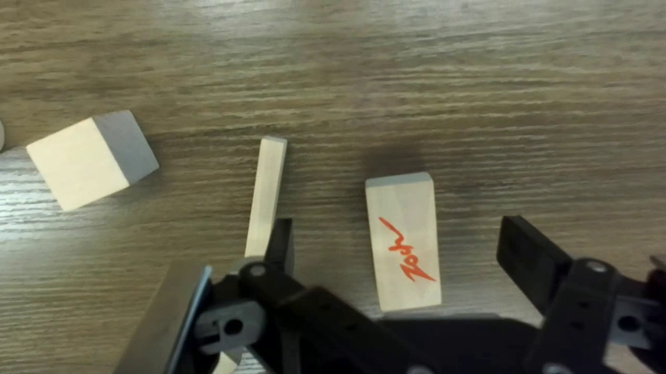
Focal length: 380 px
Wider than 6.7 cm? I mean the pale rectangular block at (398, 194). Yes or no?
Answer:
No.
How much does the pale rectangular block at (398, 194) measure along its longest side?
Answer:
Roughly 6 cm.
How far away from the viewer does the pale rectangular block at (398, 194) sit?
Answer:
Roughly 15 cm.
